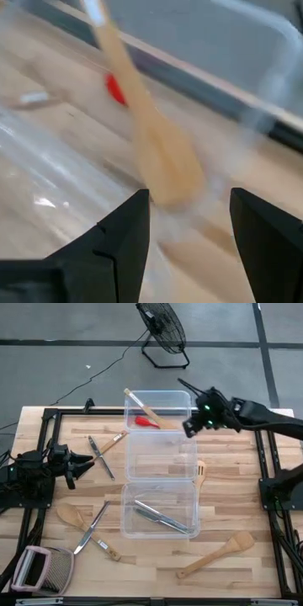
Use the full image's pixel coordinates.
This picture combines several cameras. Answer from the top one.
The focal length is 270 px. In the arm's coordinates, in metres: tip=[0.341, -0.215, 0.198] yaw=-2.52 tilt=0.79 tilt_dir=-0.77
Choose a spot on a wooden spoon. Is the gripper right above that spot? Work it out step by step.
Wooden spoon: at (146, 126)
Going straight down, the gripper lands at: (209, 244)
Offset right in the image ≈ -0.055 m
Offset up in the image ≈ 0.108 m
Image right, in the arm's axes = (cos(yaw), sin(yaw)) = (cos(-2.52), sin(-2.52)) = (-0.813, -0.582)
Image up, in the arm's axes = (-sin(yaw), cos(yaw)) = (0.582, -0.813)
Move = offset right * image right + offset up * image up = -0.055 * (-0.813, -0.582) + 0.108 * (0.582, -0.813) = (0.108, -0.056) m
New position = tip + move = (0.341, -0.215) + (0.108, -0.056) = (0.449, -0.271) m
Length of the move = sqrt(0.108^2 + (-0.056)^2) = 0.122 m
Lined up (within 0.02 m)? 0.122 >= 0.02, so no
